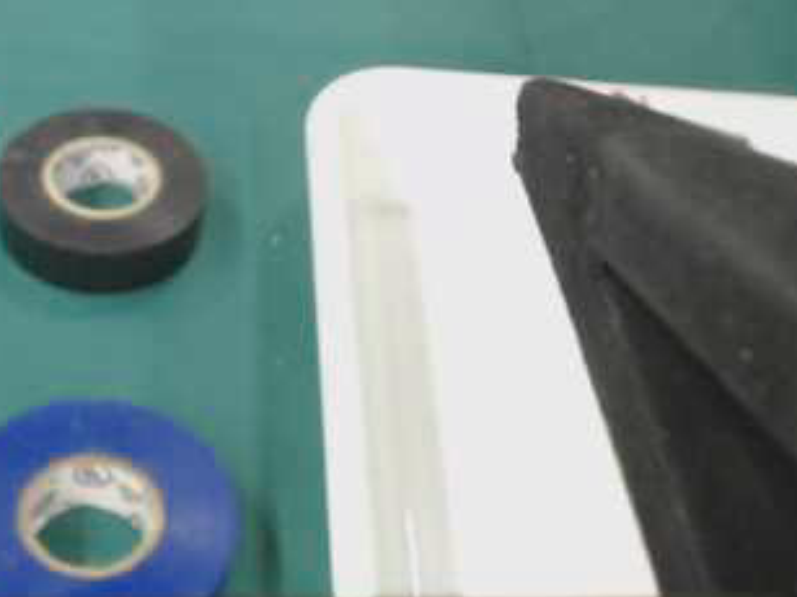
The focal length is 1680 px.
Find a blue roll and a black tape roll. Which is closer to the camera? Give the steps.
Blue roll: at (117, 458), depth ≈ 43.8 cm
Black tape roll: at (99, 187), depth ≈ 53.8 cm
Compare the depths: 43.8 < 53.8
Closer to the camera: blue roll
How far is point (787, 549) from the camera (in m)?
0.115
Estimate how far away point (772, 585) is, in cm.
11.4
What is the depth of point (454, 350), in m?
0.504
